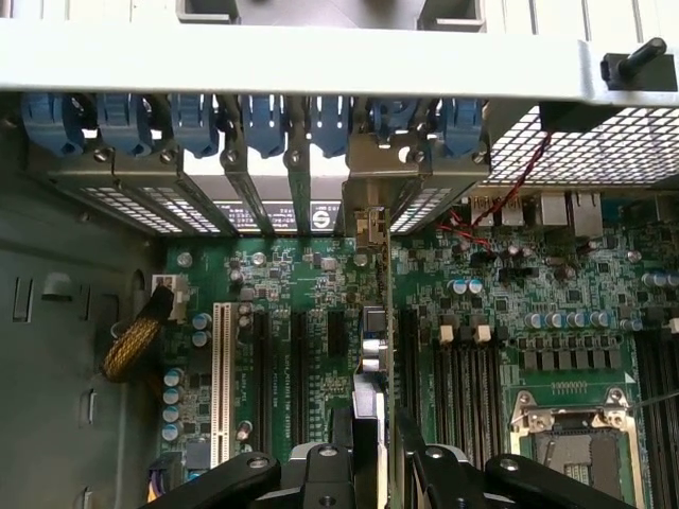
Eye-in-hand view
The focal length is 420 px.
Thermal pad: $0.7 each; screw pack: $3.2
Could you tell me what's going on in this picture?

We're looking into an open metal computer case with a green motherboard inside. A black gripper reaches in from the bottom, around an expansion card that stands upright on the board. Blue clips line the back of the case, and a CPU socket sits at the lower right.

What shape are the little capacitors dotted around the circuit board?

Round, like small cylinders

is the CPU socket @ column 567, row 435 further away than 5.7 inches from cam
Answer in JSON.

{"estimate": true}

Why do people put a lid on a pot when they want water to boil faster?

The lid traps heat and steam, so less energy escapes and the water heats up sooner.

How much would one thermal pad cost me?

$0.7

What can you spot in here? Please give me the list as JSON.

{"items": ["green motherboard", "metal computer case", "blue slot clips", "expansion card", "black gripper", "CPU socket", "memory slots", "braided cable bundle", "red wires", "capacitors"]}

